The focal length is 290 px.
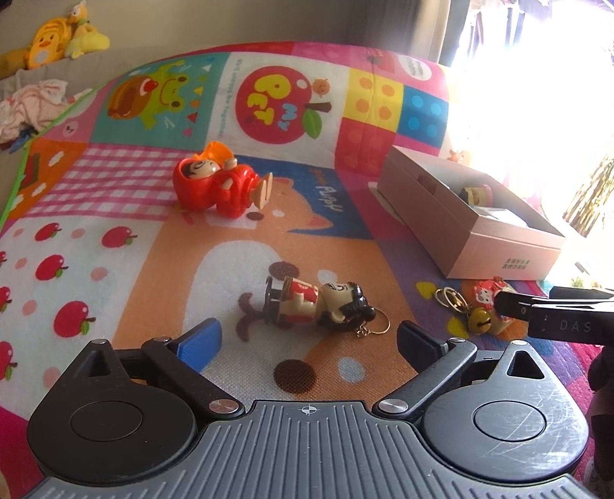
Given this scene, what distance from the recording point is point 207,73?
0.364m

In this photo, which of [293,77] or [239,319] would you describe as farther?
[293,77]

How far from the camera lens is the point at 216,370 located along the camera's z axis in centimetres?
13.7

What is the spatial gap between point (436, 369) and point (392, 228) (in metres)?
0.243

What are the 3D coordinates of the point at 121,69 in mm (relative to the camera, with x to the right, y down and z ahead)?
(-681, -674, 721)

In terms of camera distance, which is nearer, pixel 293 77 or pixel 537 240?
pixel 537 240

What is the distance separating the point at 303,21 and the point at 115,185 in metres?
1.142

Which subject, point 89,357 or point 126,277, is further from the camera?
point 126,277

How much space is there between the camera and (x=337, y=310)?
0.158 meters

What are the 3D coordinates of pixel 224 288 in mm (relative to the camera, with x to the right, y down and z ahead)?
(-56, 24, 187)

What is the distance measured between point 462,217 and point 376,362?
0.150 m

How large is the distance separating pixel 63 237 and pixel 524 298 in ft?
1.223

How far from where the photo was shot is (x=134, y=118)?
34.5 centimetres

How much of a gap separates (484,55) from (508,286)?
2.606m

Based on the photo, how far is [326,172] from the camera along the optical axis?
1.334 feet

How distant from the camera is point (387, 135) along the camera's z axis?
1.447 ft

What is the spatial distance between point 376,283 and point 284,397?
12.2 centimetres

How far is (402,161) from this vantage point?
330mm

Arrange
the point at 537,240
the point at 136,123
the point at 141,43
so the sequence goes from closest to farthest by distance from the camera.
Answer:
1. the point at 537,240
2. the point at 136,123
3. the point at 141,43

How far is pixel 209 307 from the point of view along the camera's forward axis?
6.72 inches

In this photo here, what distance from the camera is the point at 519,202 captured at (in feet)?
1.099

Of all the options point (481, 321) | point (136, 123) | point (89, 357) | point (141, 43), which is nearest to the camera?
point (89, 357)

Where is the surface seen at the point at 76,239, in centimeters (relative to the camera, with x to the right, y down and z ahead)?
(-19.9, -1.2, 18.7)
